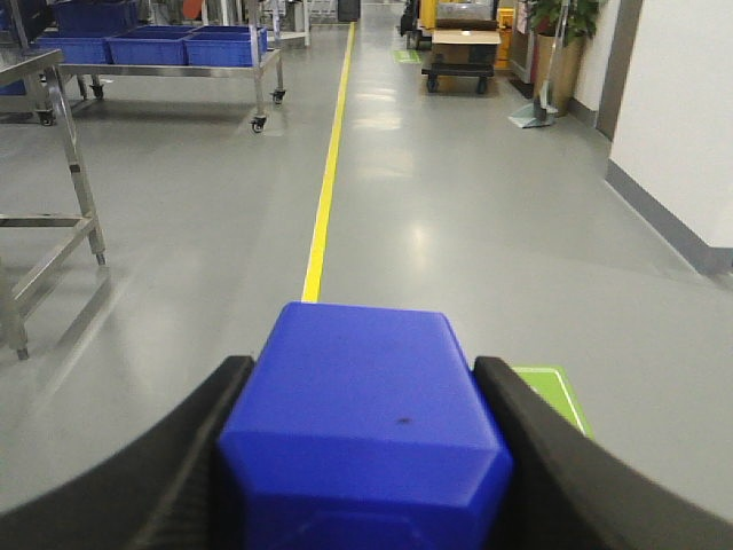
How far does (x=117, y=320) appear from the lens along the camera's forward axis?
6.071 feet

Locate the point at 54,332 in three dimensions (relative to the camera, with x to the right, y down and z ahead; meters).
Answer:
(-0.977, 0.238, 1.785)

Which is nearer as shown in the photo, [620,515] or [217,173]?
[620,515]

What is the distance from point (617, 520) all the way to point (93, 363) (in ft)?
5.950

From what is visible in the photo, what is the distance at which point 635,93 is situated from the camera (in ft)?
8.713

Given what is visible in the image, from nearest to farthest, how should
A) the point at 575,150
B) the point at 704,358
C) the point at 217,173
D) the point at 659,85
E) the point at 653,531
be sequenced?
the point at 653,531 < the point at 704,358 < the point at 659,85 < the point at 217,173 < the point at 575,150

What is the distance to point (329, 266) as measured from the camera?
216.7cm

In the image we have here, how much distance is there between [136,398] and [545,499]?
64.38 inches

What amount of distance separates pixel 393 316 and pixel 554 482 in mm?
77

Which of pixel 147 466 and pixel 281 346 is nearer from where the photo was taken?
pixel 147 466

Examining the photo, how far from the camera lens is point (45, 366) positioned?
164.9 cm

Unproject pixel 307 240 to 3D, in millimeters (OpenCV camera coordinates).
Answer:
(-247, -69, 2352)

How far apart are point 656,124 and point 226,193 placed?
1.983 m

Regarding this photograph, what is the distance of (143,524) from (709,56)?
8.381ft

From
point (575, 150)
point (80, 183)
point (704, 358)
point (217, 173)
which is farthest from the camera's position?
point (575, 150)

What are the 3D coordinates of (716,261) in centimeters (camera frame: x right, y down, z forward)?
(129.9, 1.9, 213.0)

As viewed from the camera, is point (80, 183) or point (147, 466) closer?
point (147, 466)

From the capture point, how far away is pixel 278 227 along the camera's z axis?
245.3cm

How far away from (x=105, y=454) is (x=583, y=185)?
246.8 cm

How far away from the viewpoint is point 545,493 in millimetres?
77

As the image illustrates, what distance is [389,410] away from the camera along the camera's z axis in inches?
3.84

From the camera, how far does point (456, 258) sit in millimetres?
2232

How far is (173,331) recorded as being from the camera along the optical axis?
5.905 feet
